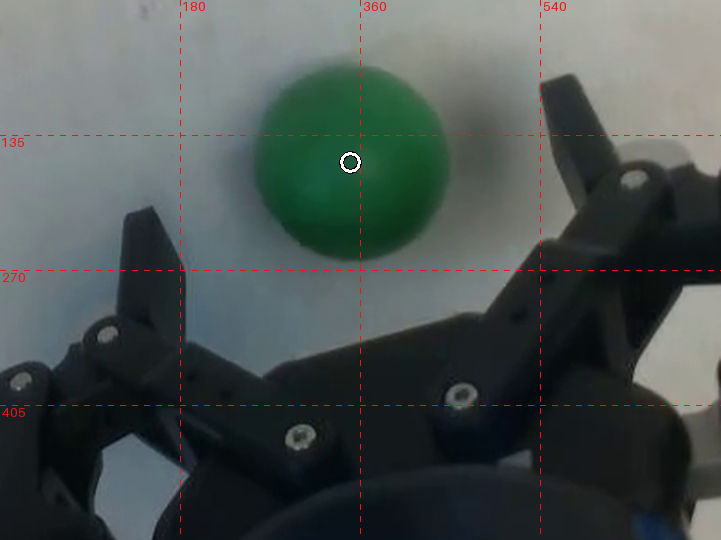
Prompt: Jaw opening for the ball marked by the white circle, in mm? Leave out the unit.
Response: 44

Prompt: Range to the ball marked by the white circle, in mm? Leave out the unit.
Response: 238

